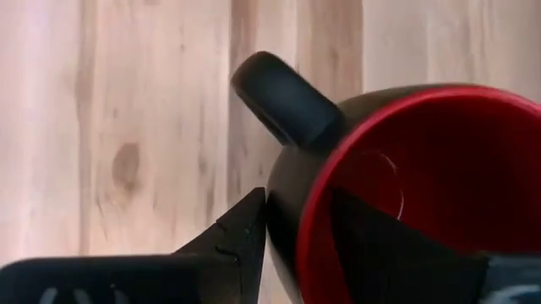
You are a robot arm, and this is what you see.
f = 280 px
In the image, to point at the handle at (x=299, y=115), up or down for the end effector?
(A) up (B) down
A
